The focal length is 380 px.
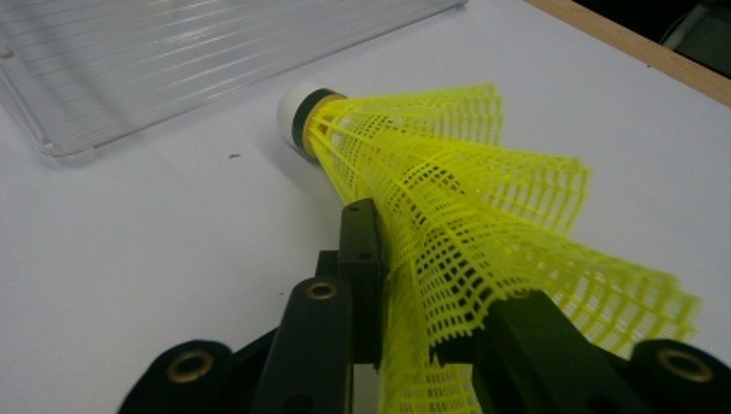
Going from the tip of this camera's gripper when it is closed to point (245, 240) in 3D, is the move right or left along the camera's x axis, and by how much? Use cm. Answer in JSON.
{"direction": "left", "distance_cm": 5.0}

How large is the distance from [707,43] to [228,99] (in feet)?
5.052

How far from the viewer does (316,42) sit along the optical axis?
0.656 ft

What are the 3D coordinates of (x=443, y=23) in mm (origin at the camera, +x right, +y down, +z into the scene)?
(50, -116, 236)

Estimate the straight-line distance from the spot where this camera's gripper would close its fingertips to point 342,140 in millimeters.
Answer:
35

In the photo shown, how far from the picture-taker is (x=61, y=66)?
16.2 centimetres

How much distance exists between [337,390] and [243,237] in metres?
0.092

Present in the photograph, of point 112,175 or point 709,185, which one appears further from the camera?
point 709,185

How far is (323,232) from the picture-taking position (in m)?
0.136

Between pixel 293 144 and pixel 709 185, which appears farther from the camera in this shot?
pixel 709 185

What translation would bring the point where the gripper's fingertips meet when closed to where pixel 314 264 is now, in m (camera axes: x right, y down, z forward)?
(-0.026, 0.013, 0.016)

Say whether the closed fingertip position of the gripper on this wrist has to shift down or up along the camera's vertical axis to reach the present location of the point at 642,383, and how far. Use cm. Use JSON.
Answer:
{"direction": "down", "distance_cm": 1.9}

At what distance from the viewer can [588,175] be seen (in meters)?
0.173

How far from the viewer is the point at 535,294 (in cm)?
6.8

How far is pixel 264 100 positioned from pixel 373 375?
0.422 feet

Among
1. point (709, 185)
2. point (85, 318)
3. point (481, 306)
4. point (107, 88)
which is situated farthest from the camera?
point (709, 185)

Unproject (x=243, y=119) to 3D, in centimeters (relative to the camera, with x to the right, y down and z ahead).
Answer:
(-5.2, -3.8, 16.2)

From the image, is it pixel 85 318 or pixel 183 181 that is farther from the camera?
pixel 183 181

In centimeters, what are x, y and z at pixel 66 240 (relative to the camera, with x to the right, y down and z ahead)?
(-9.6, 1.1, 12.0)

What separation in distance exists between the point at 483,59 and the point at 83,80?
0.663ft

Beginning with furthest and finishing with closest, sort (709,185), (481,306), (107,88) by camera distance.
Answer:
(709,185) → (107,88) → (481,306)

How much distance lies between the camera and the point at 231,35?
0.194 meters

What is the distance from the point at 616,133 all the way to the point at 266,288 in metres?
0.194

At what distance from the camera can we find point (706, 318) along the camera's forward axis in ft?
0.459

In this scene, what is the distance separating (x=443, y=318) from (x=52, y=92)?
0.179 meters

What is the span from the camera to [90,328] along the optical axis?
106 millimetres

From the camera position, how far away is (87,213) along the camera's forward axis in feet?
0.415
